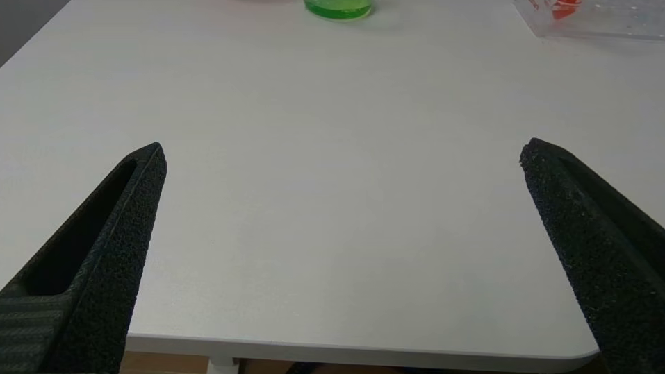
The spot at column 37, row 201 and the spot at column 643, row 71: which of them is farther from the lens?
spot at column 643, row 71
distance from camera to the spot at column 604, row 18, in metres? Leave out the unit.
0.464
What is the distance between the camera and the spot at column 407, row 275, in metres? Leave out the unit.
0.250
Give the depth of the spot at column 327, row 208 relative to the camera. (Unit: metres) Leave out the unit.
0.280
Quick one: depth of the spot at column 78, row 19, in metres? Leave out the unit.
0.426
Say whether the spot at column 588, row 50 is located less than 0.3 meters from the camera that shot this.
No
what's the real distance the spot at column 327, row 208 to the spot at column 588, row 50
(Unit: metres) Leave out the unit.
0.335
